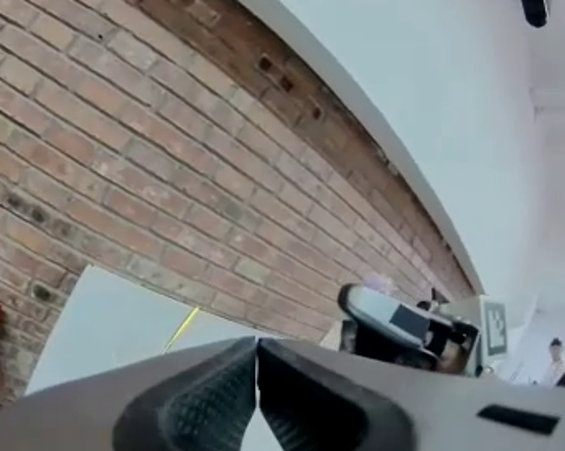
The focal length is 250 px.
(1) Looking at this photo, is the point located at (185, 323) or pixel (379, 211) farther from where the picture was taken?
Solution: pixel (379, 211)
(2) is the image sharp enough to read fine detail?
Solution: No, it's fairly soft and blurry, especially on the gripper up close.
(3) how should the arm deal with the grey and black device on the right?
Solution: Approach it slowly and avoid bumping it, since it looks like equipment with exposed parts.
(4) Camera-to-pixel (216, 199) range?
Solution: about 59.2 centimeters
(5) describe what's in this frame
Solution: A tilted wide-angle view past dark gripper fingers shows a brick wall, a white panel with a yellow stripe, a grey and black device on the right, and a white wall or ceiling area.
